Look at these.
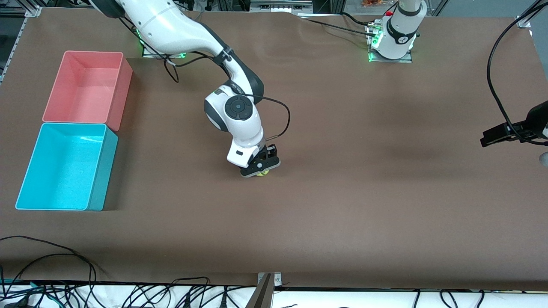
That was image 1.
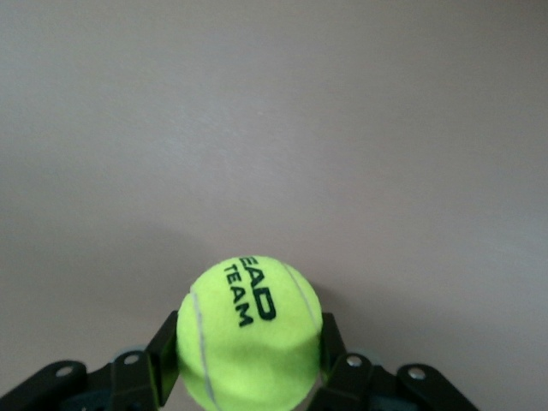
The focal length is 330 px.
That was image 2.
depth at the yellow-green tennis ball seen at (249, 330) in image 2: 13.3 cm
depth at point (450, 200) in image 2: 23.2 cm
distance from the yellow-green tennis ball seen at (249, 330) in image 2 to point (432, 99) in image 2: 20.4 cm
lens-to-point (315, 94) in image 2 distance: 23.8 cm
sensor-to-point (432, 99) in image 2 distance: 23.6 cm
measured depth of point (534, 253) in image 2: 22.8 cm
